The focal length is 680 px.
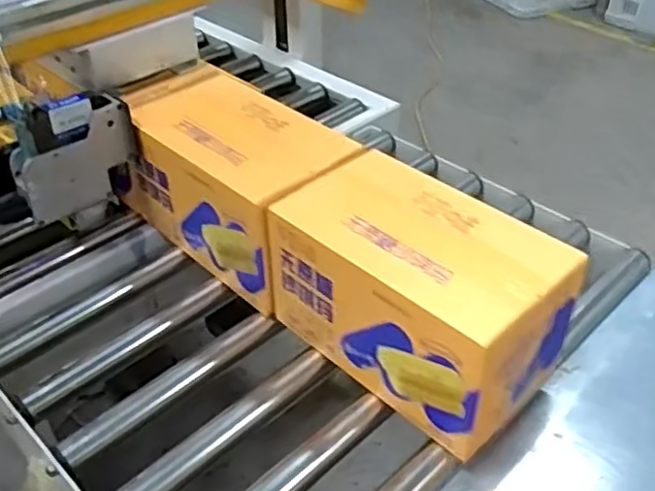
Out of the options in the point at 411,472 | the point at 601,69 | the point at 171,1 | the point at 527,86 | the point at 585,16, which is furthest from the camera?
the point at 585,16

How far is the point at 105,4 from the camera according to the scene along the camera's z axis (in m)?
0.66

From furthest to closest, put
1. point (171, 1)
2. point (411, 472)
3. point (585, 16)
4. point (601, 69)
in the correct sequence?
point (585, 16) → point (601, 69) → point (171, 1) → point (411, 472)

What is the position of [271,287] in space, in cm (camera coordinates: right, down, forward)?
(-5.1, 3.8, 61.7)

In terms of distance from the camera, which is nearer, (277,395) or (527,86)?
(277,395)

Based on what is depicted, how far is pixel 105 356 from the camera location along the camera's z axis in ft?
2.05

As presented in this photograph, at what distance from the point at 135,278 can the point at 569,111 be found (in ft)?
5.52

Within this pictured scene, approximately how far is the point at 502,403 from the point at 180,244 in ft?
1.20

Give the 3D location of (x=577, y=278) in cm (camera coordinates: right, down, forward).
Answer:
(18.7, 2.5, 51.0)

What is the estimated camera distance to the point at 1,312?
66.5 centimetres

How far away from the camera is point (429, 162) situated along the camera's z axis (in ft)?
2.80

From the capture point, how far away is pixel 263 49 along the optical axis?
1069mm

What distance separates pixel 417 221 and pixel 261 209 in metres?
0.13

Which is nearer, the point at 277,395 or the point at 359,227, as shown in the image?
the point at 359,227

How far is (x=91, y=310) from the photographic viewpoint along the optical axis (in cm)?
67.5

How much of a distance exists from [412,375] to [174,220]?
30.7 cm

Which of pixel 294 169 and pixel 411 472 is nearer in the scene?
pixel 411 472

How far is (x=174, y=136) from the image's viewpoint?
25.25 inches

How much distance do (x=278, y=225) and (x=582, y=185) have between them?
1.37 meters

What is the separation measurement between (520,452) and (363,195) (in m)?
0.25

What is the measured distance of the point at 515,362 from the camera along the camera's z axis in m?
0.50

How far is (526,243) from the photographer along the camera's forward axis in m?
0.52

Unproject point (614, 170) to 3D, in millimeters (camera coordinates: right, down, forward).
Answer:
(761, -199, 1815)
